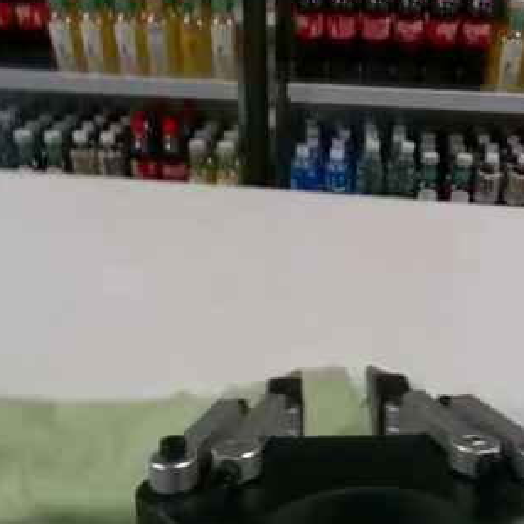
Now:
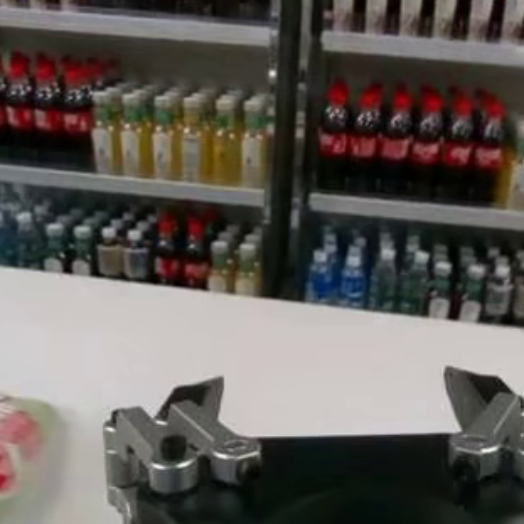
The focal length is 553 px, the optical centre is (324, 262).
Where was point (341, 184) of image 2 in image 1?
[320, 70]
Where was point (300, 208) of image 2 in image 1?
[278, 104]
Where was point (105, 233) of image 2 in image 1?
[76, 137]
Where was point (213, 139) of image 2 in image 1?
[180, 27]
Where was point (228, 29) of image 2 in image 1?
out of view
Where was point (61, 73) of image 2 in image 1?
out of view
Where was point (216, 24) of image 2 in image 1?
out of view
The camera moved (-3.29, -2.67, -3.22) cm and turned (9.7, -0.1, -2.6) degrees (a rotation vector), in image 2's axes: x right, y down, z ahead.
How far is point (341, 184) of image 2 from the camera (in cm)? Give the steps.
Match in image 1: (320, 70)
Lens distortion: small
Without the rotation = (320, 70) rotated by (-9.7, 0.1, 2.6) degrees = (327, 170)
Shift in x = 327 - 341 = -14 px
Pixels from centre = 327 - 324 = 3 px
Depth = (focal length · move right - pixels from centre · move ahead) / shift = (553 · (-3.29) - 3 · (-3.22)) / (-14) = (-1819.37 - (-9.66)) / (-14) = -1809.71 / (-14) = 129.3 cm
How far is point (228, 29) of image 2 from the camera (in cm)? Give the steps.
Match in image 1: out of view, so can't triangulate
Depth ≈ 120.2 cm
